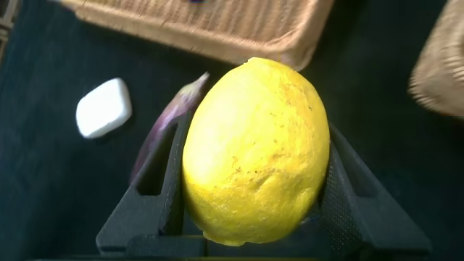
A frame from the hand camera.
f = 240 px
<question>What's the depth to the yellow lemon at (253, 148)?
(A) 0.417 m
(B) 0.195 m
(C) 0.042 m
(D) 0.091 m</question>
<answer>D</answer>
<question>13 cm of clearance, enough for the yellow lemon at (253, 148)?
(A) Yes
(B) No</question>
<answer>A</answer>
